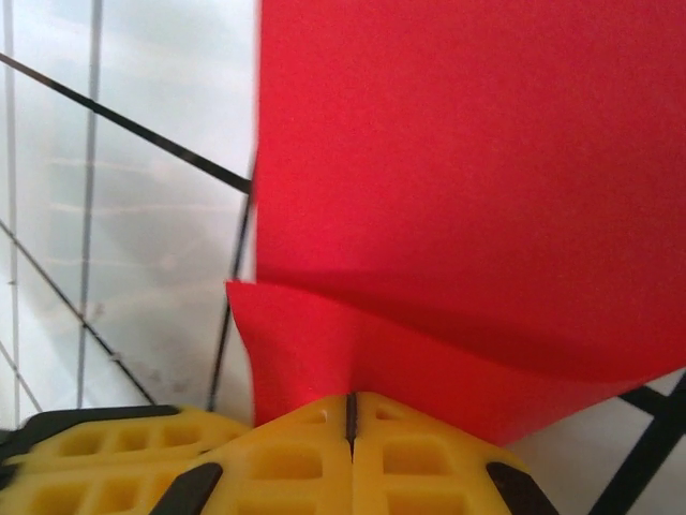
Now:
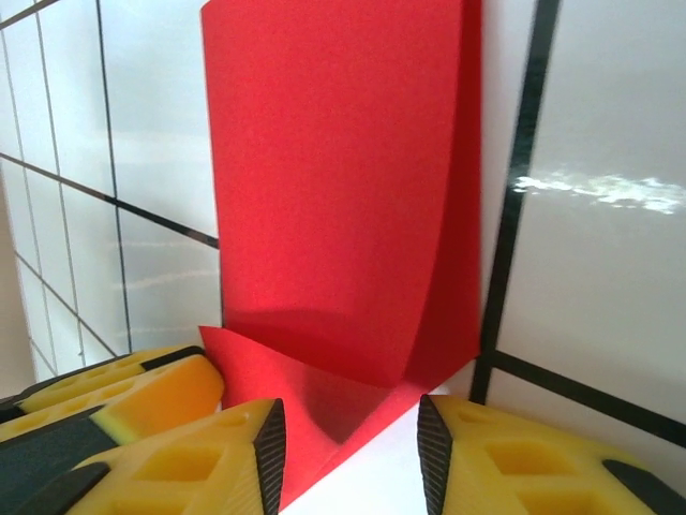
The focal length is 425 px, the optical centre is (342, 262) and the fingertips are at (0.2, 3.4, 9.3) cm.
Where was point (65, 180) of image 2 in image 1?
[19, 69]
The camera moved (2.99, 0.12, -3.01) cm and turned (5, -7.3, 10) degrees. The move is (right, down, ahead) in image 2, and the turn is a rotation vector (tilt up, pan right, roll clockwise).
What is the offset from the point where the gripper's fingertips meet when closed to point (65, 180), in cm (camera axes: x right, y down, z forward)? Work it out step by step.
Match in image 1: (19, 69)
Lens distortion: small
With the camera's turn undone = (19, 69) rotated by (-5, 7.3, -10) degrees = (83, 173)
Parallax in x = 83 - 65 = 18 px
Pixels from centre = 83 - 342 = -259 px
Depth = (focal length * move right - pixels from centre * move ahead) / parallax = (425 * 2.99 - (-259) * (-3.01)) / 18 = (1270.75 - 779.59) / 18 = 491.16 / 18 = 27.3 cm
Right of the camera: about -18.0 cm
Down from the camera: about -5.3 cm
Offset = (right, down, depth) - fingertips = (-18.0, -5.3, 27.3) - (0.2, 3.4, 9.3) = (-18.2, -8.7, 18.0) cm
Is that point where the fingertips would close? no
